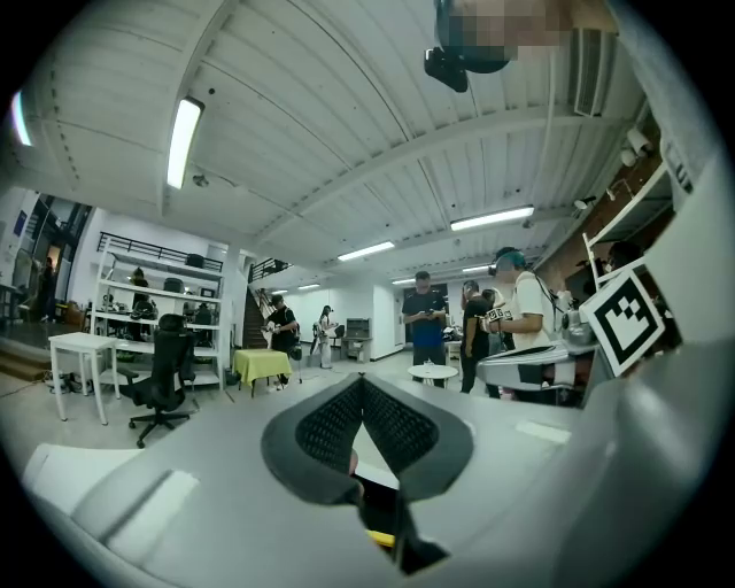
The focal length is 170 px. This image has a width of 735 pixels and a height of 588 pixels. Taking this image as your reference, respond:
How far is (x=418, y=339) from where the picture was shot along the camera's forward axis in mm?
2024

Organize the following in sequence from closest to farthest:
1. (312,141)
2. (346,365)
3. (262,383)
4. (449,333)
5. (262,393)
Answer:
(312,141) < (262,393) < (262,383) < (449,333) < (346,365)

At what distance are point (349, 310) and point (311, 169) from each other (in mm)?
4290

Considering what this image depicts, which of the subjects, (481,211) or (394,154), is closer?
(394,154)

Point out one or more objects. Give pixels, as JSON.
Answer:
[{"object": "yellow handle", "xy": [381, 535]}]

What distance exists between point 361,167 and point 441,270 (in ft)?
13.584

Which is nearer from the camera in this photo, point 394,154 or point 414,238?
point 394,154

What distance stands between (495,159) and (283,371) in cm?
404.4

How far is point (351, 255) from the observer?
10.902 ft

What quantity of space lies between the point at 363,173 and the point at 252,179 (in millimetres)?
1479

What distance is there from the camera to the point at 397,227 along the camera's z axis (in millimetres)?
3185

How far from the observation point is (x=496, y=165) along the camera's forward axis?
1545 mm

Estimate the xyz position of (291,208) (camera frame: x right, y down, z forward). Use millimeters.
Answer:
(-1168, -1333, 2523)

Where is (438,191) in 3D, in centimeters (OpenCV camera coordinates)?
(105.5, -142.1, 215.8)

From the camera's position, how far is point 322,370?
12.876ft

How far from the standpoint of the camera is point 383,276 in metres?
5.763

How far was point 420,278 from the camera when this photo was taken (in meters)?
2.004

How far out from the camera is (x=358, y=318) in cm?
534.9
